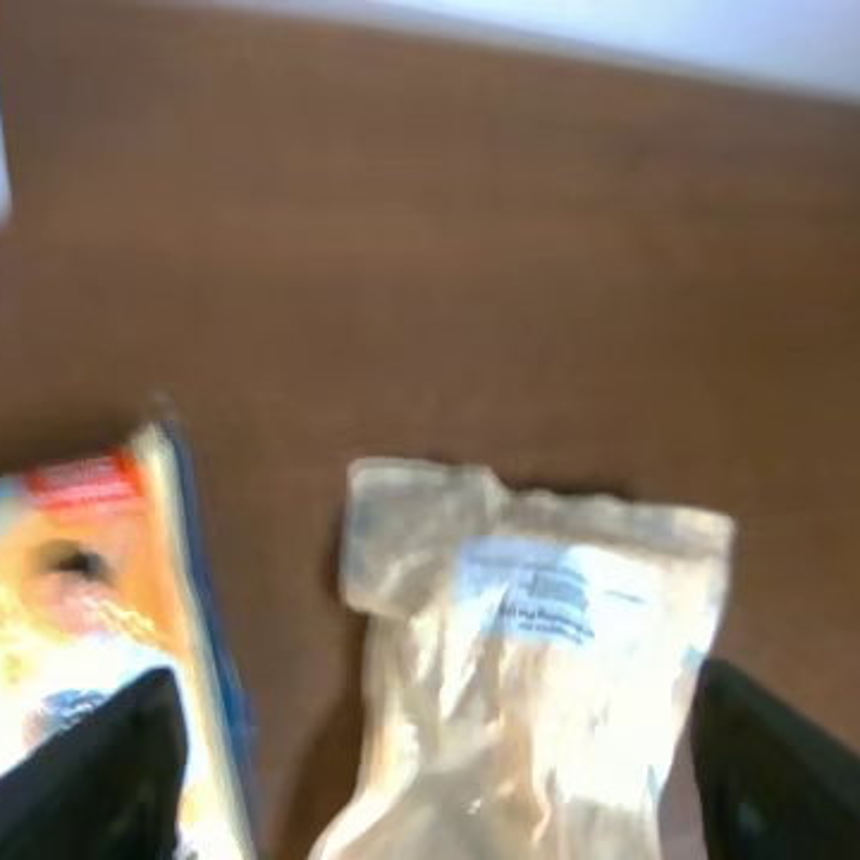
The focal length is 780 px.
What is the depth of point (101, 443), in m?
0.27
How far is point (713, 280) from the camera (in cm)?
41.7
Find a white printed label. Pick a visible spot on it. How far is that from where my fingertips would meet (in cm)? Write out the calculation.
Where the fingertips would meet: pixel (435, 706), depth ≈ 9.5 cm
White printed label: pixel (572, 596), depth ≈ 26.6 cm
Forward = object depth − fingertip depth = 26.6 − 9.5 = 17.1 cm
Right of the fingertips ≈ 4.5 cm
Down from the fingertips ≈ 2.3 cm
Total distance = √(forward² + right² + down²) = √(17.1² + 4.5² + 2.3²) = 17.8 cm
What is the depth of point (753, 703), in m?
0.08
